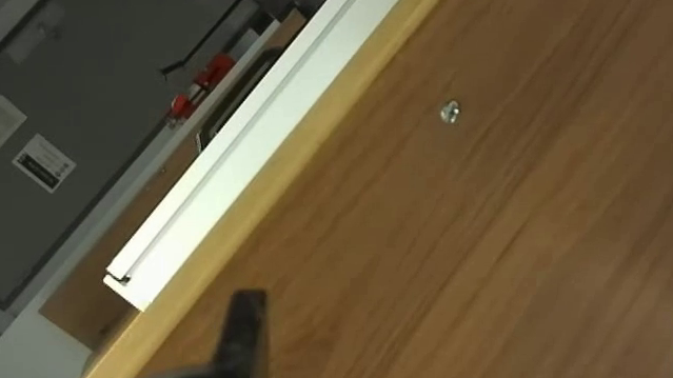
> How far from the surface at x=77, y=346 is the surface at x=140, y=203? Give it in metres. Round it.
Roughly 0.8 m.
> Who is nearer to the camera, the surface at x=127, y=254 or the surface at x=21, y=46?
The surface at x=127, y=254 is the nearer one.
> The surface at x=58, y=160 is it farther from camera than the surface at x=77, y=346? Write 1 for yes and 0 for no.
1
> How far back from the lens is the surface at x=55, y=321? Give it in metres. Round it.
Around 3.9 m.
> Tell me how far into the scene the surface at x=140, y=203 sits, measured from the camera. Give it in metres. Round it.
The surface at x=140, y=203 sits about 4.2 m away.
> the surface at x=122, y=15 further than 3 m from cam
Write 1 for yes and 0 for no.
1
